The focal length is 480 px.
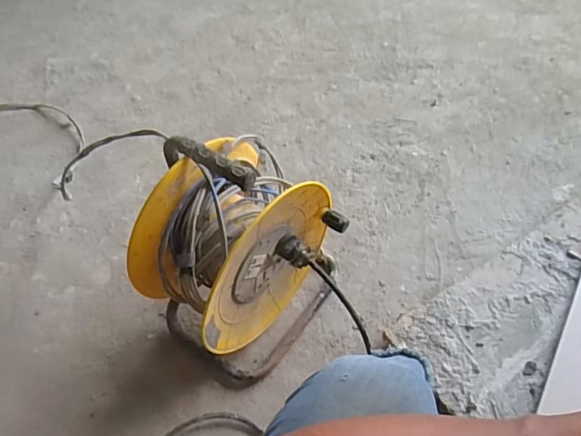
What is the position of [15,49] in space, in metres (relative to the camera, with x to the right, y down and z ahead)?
(-0.864, -0.531, 1.510)

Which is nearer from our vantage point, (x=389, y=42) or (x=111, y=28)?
(x=389, y=42)

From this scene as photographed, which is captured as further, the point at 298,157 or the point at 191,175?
the point at 298,157

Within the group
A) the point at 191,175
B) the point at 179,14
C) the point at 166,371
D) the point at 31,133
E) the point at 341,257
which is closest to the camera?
the point at 191,175

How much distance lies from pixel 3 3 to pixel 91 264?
1383mm

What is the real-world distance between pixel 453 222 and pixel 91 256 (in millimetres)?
708

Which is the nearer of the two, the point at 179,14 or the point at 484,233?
the point at 484,233

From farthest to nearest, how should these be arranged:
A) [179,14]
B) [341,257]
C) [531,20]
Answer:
1. [179,14]
2. [531,20]
3. [341,257]

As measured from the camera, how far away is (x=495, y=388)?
67.5cm

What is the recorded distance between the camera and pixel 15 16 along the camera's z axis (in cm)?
167.2

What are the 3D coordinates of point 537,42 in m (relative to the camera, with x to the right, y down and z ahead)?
(0.650, -0.462, 1.264)

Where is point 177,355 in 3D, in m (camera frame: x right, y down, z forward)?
(-0.186, 0.227, 0.793)

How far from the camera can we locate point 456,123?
108.7 cm

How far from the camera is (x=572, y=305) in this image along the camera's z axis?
2.419ft

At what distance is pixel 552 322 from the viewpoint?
0.731 metres

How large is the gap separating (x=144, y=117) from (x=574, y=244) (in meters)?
0.987

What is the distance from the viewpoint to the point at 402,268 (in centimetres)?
85.7

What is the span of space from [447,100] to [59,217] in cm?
91.4

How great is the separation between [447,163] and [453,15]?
635 mm

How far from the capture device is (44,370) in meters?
0.803

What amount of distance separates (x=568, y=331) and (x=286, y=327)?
0.429 m

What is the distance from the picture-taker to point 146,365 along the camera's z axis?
2.585 ft

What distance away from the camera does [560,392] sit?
2.108 ft
